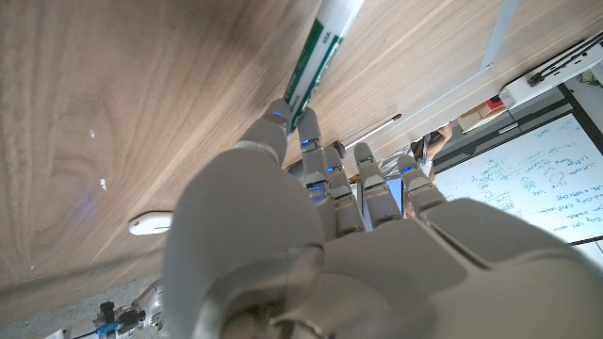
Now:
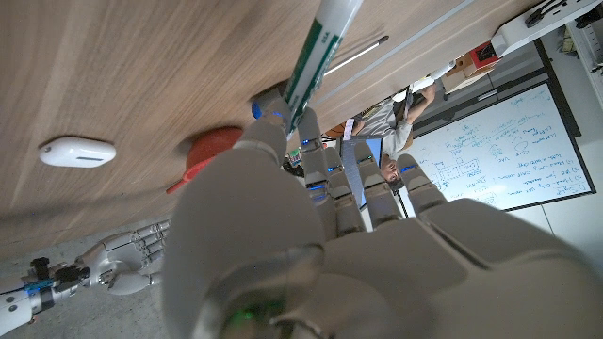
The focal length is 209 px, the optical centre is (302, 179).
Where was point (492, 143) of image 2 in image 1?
[522, 176]
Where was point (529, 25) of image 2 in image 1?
[532, 85]
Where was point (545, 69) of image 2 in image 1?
[568, 100]
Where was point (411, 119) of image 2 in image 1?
[430, 155]
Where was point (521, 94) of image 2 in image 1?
[546, 125]
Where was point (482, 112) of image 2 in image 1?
[506, 145]
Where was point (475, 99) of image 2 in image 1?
[495, 132]
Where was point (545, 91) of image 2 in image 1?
[572, 121]
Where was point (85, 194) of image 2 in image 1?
[143, 249]
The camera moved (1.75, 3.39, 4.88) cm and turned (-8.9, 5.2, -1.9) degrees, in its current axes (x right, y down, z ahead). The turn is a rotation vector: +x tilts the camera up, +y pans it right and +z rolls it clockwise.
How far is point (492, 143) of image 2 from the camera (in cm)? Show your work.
Same point in image 1: (522, 176)
Lens distortion: small
With the camera's turn undone = (522, 176) rotated by (8.9, -5.2, 1.9) degrees = (488, 151)
Shift in y = 151 - 143 = 8 px, too small to triangulate
Estimated depth ≈ 163.0 cm
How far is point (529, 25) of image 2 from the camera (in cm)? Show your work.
Same point in image 1: (532, 85)
Lens distortion: small, but non-square pixels can throw off triangulation
Estimated depth ≈ 40.0 cm
